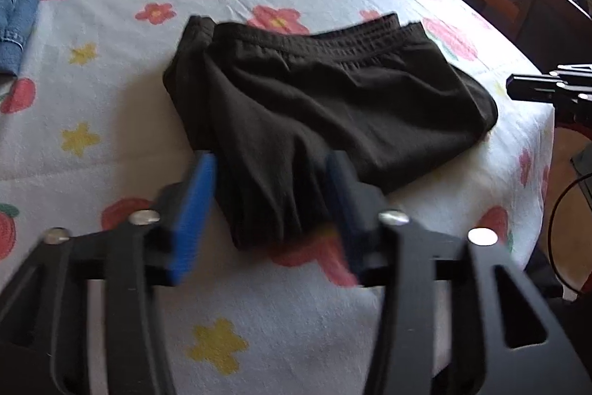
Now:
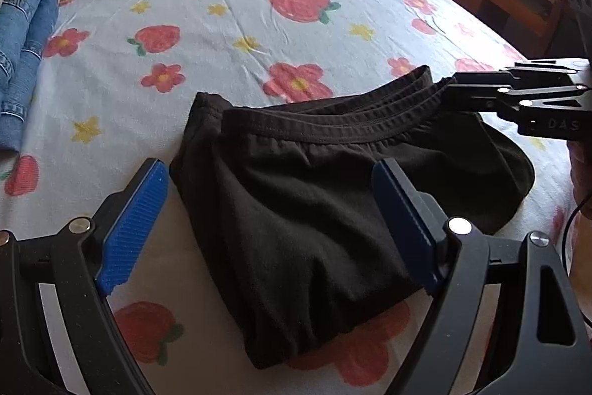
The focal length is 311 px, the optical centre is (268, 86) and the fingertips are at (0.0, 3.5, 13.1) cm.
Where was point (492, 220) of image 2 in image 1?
[457, 138]
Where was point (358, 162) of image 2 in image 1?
[331, 71]
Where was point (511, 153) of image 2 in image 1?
[475, 88]
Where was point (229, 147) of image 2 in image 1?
[219, 51]
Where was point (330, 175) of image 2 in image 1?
[306, 81]
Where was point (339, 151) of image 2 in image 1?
[315, 61]
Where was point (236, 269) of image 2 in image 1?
[225, 150]
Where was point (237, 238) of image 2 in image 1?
[226, 120]
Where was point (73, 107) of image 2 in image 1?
[71, 37]
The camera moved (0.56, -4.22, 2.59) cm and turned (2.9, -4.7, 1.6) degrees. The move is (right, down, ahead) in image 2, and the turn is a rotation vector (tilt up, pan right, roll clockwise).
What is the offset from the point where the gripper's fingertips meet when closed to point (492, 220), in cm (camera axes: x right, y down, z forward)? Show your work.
In image 1: (457, 138)
Lens distortion: too large to triangulate
Depth ≈ 14.1 cm
Right of the camera ≈ 13.8 cm
Down from the camera ≈ 8.2 cm
Offset = (right, down, depth) − fingertips = (13.8, 8.2, 14.1) − (0.0, 3.5, 13.1) = (13.8, 4.7, 1.0) cm
Between the fingers? no
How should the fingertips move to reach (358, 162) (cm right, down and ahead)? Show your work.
In image 1: (331, 71)
Lens distortion: small
Without the rotation = (331, 71) rotated by (-2.9, 4.7, -1.6) degrees = (358, 84)
Parallax in y = 84 − 162 = -78 px
Pixels from centre = 84 − 86 = -2 px
Depth = (focal length × move down − pixels from centre × move ahead) / parallax = (311 × (-4.22) − (-2) × 2.59) / (-78) = (-1312.42 − (-5.18)) / (-78) = -1307.24 / (-78) = 16.8 cm
Right of the camera ≈ 5.0 cm
Down from the camera ≈ 4.3 cm
Offset = (right, down, depth) − fingertips = (5.0, 4.3, 16.8) − (0.0, 3.5, 13.1) = (5.0, 0.8, 3.7) cm
Between the fingers? no
